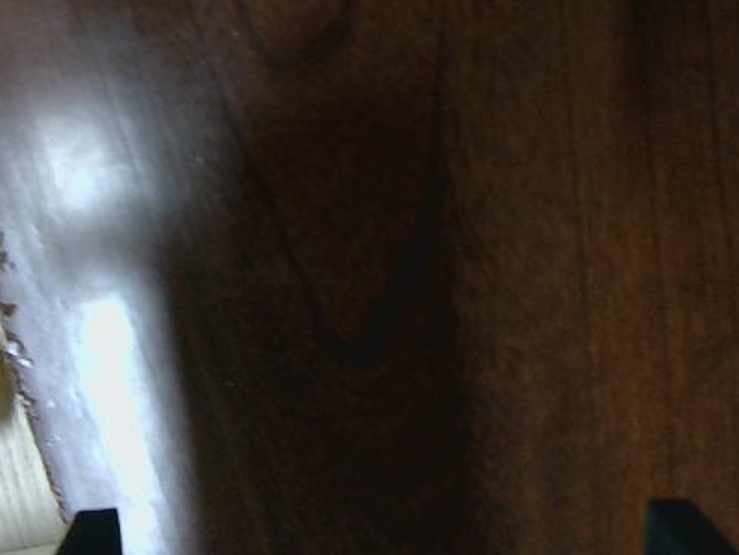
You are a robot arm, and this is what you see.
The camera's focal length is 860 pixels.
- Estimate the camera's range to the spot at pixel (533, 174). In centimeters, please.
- Depth: 24.6 cm.
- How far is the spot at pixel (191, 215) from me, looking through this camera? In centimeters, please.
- 24.0 cm from the camera.
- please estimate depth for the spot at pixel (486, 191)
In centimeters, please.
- Close to 24.7 cm.
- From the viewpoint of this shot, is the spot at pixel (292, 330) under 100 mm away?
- No
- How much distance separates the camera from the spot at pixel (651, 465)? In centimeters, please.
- That's 28.0 cm.
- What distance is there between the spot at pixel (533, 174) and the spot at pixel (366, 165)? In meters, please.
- They're about 0.048 m apart.
